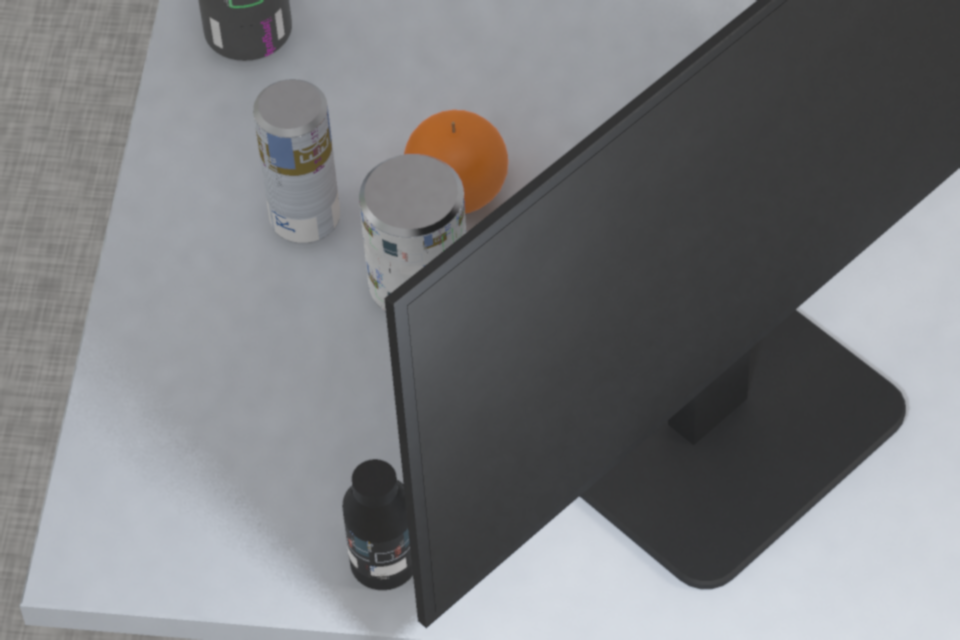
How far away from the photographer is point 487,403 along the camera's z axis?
1818 mm

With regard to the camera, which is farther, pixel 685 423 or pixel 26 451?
pixel 26 451

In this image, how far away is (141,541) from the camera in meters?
2.108

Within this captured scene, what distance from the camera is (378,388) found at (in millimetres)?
2175

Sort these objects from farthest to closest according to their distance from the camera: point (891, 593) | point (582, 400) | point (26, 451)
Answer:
1. point (26, 451)
2. point (891, 593)
3. point (582, 400)

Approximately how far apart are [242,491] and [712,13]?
55.4 cm

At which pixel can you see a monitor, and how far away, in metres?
(675, 303), 1.932 metres

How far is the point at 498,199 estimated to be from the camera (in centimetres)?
226.9

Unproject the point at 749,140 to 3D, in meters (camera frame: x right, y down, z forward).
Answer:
(0.166, -0.110, 1.867)

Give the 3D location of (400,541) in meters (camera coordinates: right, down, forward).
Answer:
(-0.053, 0.149, 2.036)

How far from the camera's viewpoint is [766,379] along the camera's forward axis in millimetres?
2156

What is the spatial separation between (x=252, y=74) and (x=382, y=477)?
465mm

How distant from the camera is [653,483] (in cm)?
210.9

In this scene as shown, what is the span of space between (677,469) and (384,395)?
8.63 inches

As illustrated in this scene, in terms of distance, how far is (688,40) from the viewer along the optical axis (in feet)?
7.718

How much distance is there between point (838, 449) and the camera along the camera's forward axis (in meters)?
2.120

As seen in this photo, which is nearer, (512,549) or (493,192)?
(512,549)

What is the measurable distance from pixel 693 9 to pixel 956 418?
0.422 meters
